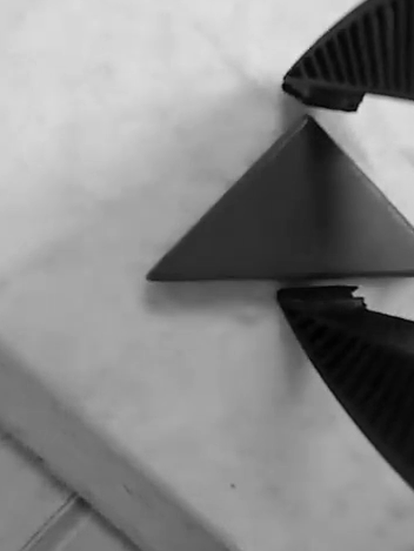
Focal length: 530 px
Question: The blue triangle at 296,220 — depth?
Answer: 11.2 centimeters.

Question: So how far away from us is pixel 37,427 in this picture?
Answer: 10.1 centimeters.

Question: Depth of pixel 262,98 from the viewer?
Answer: 11.7 centimeters.

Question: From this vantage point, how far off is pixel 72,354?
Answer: 10.7 centimeters.

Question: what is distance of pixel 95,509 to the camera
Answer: 10.7 centimeters.

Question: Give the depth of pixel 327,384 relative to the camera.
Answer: 10.3 centimeters.

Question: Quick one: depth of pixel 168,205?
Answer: 11.2 centimeters.

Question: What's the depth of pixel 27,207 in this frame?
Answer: 10.5 centimeters.

